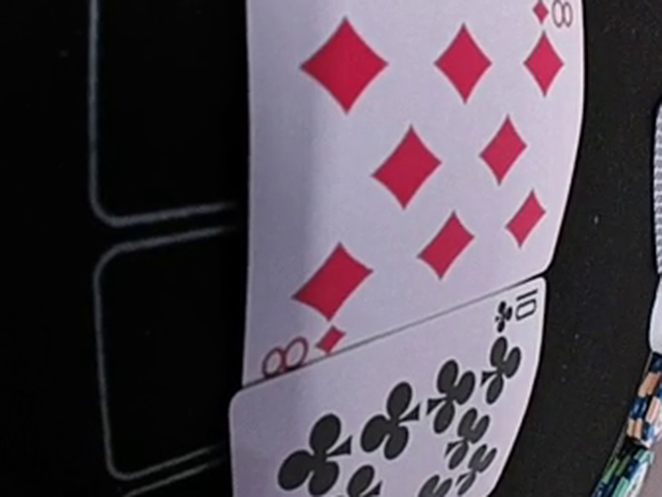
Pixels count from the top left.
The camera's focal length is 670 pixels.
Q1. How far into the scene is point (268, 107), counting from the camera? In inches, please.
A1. I'd estimate 3.1 inches.

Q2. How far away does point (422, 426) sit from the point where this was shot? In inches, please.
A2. The camera is 4.8 inches from point (422, 426).

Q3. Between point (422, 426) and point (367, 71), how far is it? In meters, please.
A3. 0.068 meters

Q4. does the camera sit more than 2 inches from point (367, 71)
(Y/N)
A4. Y

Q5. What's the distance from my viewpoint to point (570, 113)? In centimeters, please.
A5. Approximately 13.2 centimeters.

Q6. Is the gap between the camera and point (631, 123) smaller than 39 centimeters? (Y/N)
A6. Y

